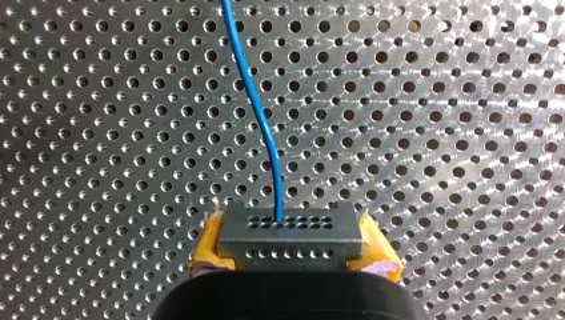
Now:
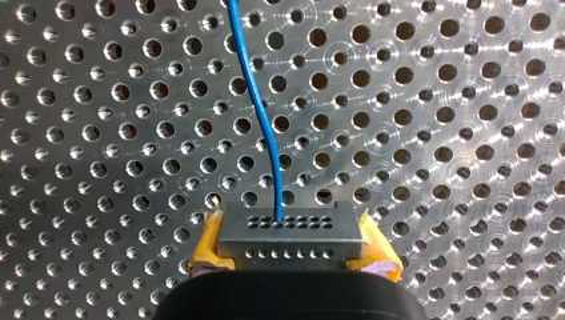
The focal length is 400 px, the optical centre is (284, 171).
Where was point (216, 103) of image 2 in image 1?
[251, 199]
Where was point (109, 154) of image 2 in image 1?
[178, 224]
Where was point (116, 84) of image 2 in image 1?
[188, 182]
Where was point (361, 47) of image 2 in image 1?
[346, 175]
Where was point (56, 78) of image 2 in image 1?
[150, 174]
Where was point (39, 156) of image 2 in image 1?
[130, 221]
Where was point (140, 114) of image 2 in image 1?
[201, 201]
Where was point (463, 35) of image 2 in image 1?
[409, 175]
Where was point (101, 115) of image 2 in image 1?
[176, 199]
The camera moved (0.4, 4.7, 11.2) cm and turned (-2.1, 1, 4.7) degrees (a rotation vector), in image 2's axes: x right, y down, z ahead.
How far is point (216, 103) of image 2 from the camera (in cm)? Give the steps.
In image 1: (251, 199)
Lens distortion: small
Without the rotation = (251, 199) rotated by (2.1, -1, -4.7) degrees = (246, 187)
Disparity in y = 187 − 103 = 84 px
Pixels from centre = 187 − 171 = 16 px
Depth = (focal length × move down − pixels from centre × move ahead) ÷ disparity = (400 × 4.7 − 16 × 11.2) ÷ 84 = (1880 − 179.2) ÷ 84 = 1700.8 ÷ 84 = 20.2 cm
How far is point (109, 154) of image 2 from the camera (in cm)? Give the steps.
In image 1: (178, 224)
Lens distortion: small
Without the rotation = (178, 224) rotated by (2.1, -1, -4.7) degrees = (175, 218)
Disparity in x = 175 − 109 = 66 px
Pixels from centre = 175 − 284 = -109 px
Depth = (focal length × move right − pixels from centre × move ahead) ÷ disparity = (400 × 0.4 − (-109) × 11.2) ÷ 66 = (160 − (-1220.8)) ÷ 66 = 1380.8 ÷ 66 = 20.9 cm
